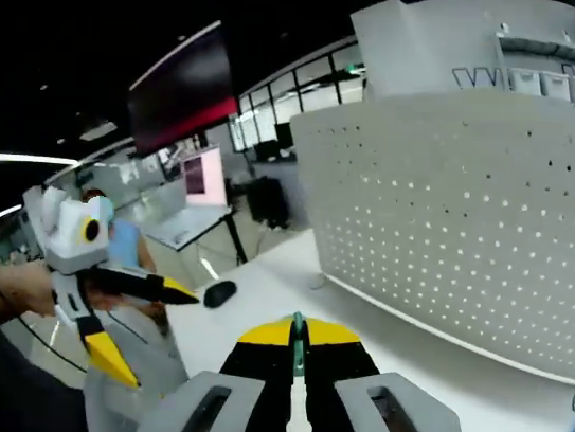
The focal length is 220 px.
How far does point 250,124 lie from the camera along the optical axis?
5680 mm

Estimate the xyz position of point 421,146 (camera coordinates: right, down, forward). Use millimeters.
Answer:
(157, -82, 221)

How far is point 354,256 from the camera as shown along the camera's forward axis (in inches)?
16.15

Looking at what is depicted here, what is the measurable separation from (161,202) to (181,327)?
13.760ft

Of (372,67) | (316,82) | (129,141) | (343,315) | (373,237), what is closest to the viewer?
(373,237)

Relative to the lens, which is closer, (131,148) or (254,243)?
(254,243)

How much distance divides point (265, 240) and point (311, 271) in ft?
6.897

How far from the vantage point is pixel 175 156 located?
4305 mm

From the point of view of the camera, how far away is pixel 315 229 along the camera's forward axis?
489 mm

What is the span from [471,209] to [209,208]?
0.849 metres

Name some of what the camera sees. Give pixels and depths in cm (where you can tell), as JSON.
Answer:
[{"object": "plate", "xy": [486, 228], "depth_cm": 18.1}, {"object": "green hook", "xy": [297, 360]}]

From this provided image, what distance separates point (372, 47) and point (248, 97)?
4.345 meters

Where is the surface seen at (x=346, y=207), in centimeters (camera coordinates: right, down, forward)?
(10.2, -1.5, 37.7)

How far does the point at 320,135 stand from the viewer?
360 mm

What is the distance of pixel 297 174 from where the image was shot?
2498 millimetres

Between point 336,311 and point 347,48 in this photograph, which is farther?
point 347,48

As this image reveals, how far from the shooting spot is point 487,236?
0.182m

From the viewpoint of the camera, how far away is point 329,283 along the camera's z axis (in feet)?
1.653
